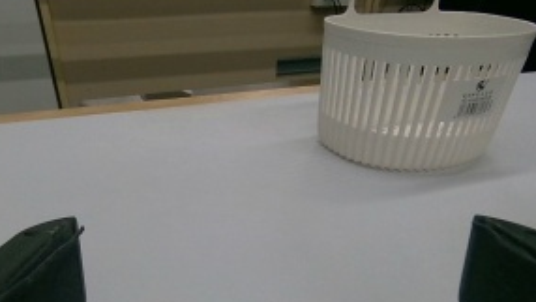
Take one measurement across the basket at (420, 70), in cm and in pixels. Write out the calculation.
Real size ≈ 14.4 cm
Edge pixels: (324, 42), (499, 115)
Size in pixels = √((499 − 324)² + (115 − 42)²) = 190 px
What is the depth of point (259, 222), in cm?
26.4
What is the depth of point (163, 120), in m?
0.417
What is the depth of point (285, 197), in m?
0.289
